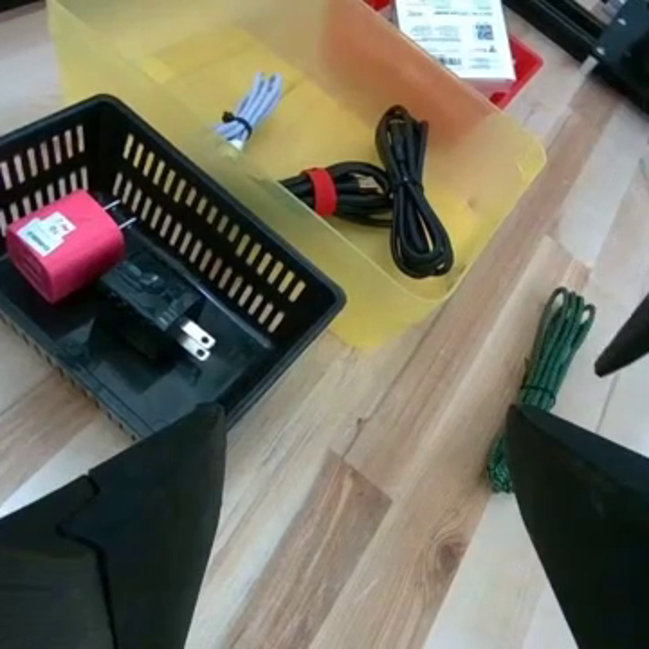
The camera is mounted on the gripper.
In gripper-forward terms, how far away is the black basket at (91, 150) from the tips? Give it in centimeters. 20.3cm
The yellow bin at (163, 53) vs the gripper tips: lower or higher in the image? higher
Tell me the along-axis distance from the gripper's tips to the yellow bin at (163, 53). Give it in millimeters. 330mm
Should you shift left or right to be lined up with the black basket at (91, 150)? left
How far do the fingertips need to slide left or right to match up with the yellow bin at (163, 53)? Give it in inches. 4.5in left
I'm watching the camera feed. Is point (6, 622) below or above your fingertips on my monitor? below
